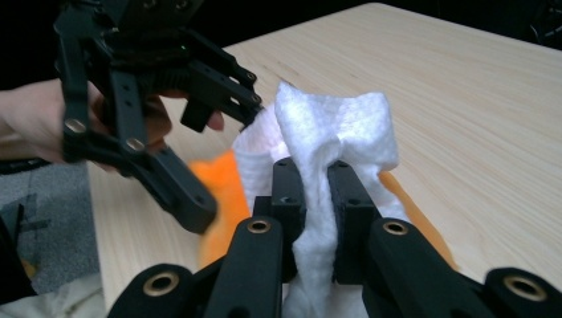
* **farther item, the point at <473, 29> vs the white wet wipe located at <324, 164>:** the point at <473, 29>
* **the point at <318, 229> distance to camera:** 3.1 inches
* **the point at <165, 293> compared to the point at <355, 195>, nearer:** the point at <165, 293>
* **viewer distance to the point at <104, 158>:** 4.9 inches
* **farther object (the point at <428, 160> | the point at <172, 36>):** the point at <428, 160>
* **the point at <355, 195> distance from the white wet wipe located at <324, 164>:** 0.8 inches
